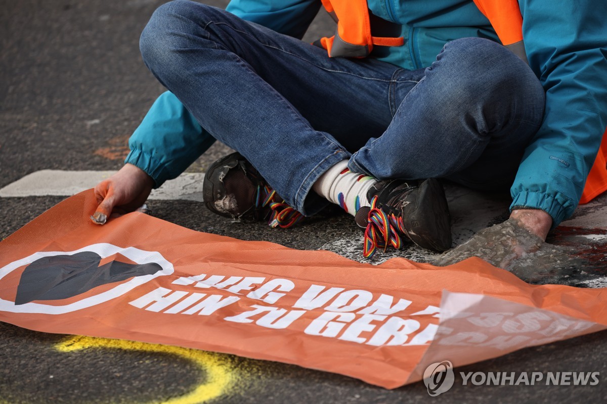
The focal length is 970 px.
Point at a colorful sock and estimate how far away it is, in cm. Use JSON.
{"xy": [344, 187], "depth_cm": 202.5}
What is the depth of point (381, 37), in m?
2.167
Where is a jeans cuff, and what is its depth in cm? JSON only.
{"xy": [304, 190], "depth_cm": 203.7}
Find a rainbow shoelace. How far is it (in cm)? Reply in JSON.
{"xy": [381, 231], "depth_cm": 198.3}
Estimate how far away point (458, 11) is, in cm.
206.2
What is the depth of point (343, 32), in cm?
218.1
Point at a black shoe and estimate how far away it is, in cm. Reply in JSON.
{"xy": [245, 194], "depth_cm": 219.6}
